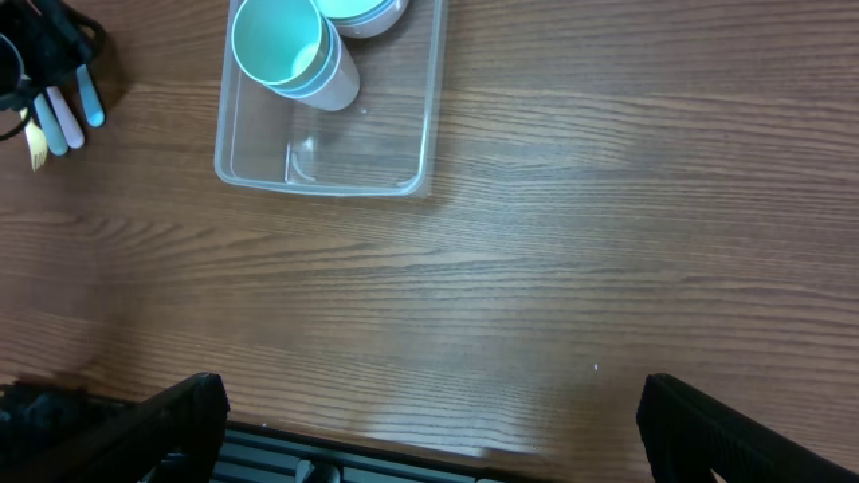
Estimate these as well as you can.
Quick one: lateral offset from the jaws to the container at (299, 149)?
Left 13.6 cm.

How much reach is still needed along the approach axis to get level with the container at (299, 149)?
Around 38.8 cm.

